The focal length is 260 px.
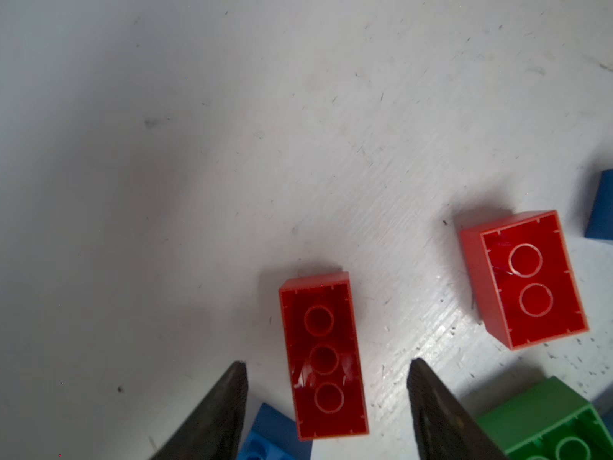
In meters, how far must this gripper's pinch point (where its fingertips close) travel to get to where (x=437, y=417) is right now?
0.04

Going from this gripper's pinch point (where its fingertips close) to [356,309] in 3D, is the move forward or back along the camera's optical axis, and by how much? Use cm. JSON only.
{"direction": "forward", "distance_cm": 3.8}

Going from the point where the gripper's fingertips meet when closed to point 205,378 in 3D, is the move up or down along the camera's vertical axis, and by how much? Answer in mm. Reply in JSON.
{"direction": "down", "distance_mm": 27}

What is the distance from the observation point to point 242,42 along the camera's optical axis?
0.14m

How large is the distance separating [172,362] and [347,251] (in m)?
0.11

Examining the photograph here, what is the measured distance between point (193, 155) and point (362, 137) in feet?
0.30

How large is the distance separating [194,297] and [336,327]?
80mm

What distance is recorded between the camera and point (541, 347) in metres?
0.12

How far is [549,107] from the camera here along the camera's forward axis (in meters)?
0.12

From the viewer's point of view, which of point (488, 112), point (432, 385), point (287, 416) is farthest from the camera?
point (287, 416)

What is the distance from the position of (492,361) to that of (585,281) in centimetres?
5.8

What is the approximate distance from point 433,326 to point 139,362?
16.2 centimetres

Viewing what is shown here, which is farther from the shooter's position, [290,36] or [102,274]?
[102,274]

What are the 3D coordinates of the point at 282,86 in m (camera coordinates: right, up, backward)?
(-0.012, 0.070, -0.134)

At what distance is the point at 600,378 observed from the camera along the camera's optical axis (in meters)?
0.12

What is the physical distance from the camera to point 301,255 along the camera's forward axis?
0.448 ft

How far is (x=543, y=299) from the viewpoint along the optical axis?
0.10 metres

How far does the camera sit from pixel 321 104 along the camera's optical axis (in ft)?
0.43

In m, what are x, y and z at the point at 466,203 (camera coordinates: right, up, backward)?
(0.080, 0.013, -0.123)

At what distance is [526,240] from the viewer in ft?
0.34

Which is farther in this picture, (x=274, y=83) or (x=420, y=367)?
(x=274, y=83)

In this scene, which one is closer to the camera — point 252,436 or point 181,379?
point 252,436

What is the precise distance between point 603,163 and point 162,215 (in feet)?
0.74

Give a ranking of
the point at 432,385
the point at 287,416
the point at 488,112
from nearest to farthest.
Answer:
1. the point at 432,385
2. the point at 488,112
3. the point at 287,416

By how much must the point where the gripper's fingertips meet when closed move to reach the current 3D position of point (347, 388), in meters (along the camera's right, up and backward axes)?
(0.012, -0.020, -0.024)

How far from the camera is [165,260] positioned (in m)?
0.15

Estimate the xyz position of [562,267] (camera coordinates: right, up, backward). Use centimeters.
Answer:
(10.7, -1.5, -10.1)
